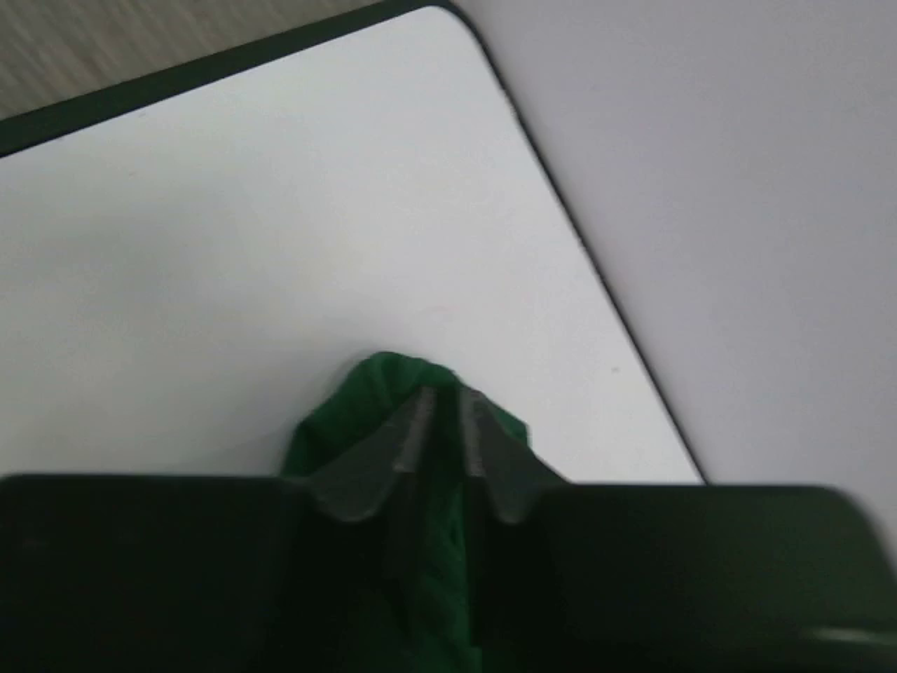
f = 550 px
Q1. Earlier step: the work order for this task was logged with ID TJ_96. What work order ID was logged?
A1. TJ_96

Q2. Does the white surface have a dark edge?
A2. Yes, a dark edge runs along its border.

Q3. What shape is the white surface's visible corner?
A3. The visible corner is rounded.

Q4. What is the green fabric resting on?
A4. The green fabric is on a flat white surface.

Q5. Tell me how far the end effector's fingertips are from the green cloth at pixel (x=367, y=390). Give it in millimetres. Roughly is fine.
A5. 22 mm.

